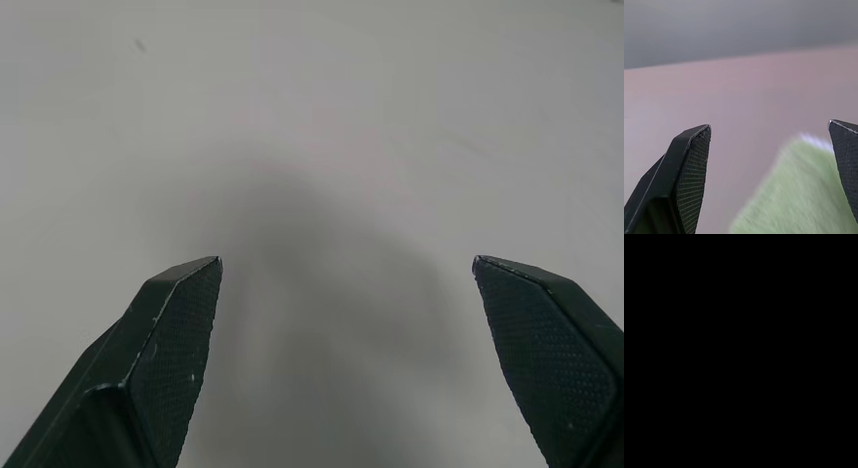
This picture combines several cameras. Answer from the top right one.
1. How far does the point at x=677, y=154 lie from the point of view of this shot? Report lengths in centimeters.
7.1 cm.
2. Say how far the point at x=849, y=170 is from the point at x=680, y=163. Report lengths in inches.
2.5 in.
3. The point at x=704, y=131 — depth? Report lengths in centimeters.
9.5 cm.
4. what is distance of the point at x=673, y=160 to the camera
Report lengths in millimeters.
69 mm.
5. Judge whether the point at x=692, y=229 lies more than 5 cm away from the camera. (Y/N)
Y.
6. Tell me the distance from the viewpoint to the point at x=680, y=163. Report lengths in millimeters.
68 mm.
